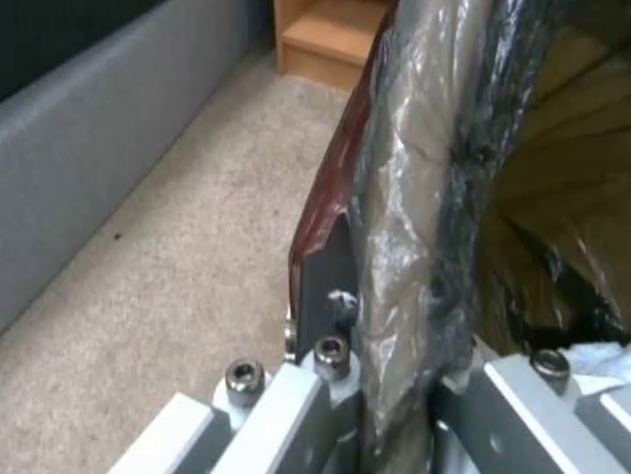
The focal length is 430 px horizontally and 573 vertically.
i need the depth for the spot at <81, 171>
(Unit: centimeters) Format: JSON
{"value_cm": 55.3}
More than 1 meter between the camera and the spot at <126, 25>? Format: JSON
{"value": false}
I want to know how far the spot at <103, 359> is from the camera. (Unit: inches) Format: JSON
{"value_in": 19.7}
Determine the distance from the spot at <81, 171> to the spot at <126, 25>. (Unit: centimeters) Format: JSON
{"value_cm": 15.9}
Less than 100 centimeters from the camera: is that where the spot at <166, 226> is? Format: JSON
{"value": true}
